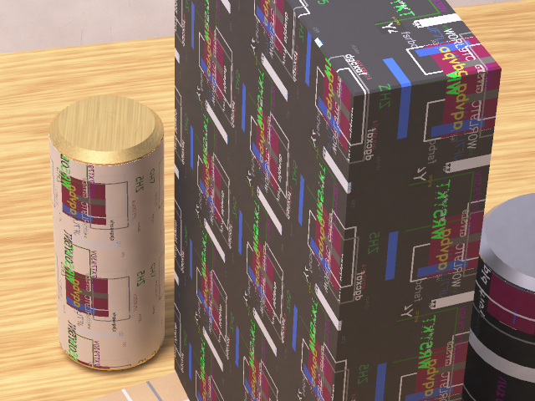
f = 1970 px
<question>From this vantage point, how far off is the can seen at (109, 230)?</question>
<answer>I'd say 912 mm.</answer>
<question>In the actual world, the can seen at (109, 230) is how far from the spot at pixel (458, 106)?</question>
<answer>My estimate is 281 mm.</answer>
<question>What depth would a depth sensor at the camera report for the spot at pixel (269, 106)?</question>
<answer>Looks like 742 mm.</answer>
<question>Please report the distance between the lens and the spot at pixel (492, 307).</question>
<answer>Depth: 882 mm.</answer>
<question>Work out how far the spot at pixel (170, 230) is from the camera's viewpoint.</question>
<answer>That's 1061 mm.</answer>
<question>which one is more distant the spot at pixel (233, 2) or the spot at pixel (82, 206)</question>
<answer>The spot at pixel (82, 206) lies farther out.</answer>
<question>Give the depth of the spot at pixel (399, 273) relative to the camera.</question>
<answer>It's 711 mm away.</answer>
